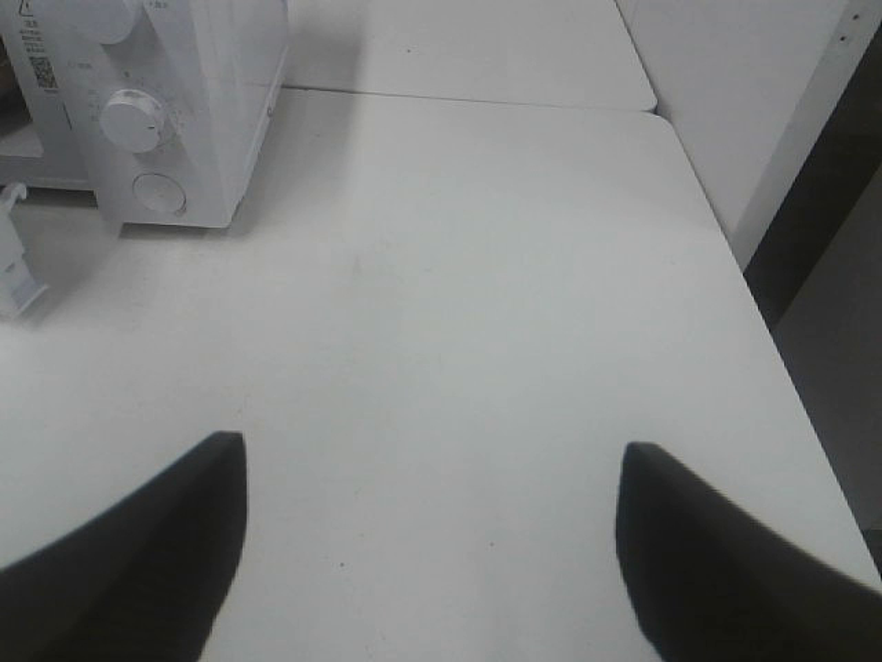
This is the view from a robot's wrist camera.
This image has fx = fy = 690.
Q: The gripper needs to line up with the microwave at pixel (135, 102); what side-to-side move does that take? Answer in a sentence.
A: The lateral offset of the microwave at pixel (135, 102) from the gripper fingertips is 18.4 cm left.
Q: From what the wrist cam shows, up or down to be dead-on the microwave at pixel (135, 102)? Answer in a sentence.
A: For the jaws to point directly at the microwave at pixel (135, 102), the camera frame direction is up.
